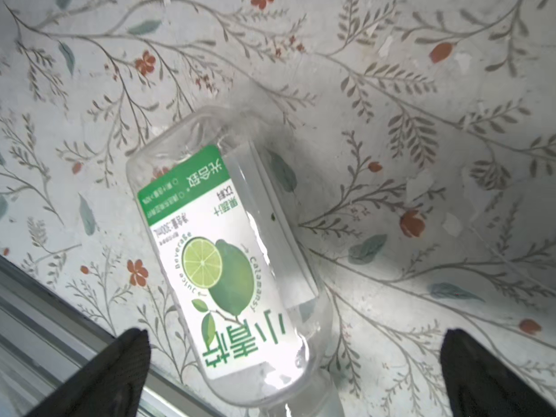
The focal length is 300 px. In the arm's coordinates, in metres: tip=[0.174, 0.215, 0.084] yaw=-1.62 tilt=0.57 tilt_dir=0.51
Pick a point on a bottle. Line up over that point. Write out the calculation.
Bottle: pixel (253, 304)
Spot straight below the gripper: (336, 273)
Error right in the picture ≈ -0.029 m
Error up in the picture ≈ -0.003 m
Picture right, in the arm's axes = (cos(yaw), sin(yaw)) = (cos(-1.62), sin(-1.62)) = (-0.049, -0.999)
Picture up, in the arm's axes = (-sin(yaw), cos(yaw)) = (0.999, -0.049)
Move = error right * picture right + error up * picture up = -0.029 * (-0.049, -0.999) + (-0.003) * (0.999, -0.049) = (-0.002, 0.029) m
Target = tip + move = (0.174, 0.215) + (-0.002, 0.029) = (0.172, 0.244) m
Distance to move = sqrt((-0.002)^2 + 0.029^2) = 0.029 m
Lined up to begin with (within 0.02 m)? 0.029 >= 0.02, so no
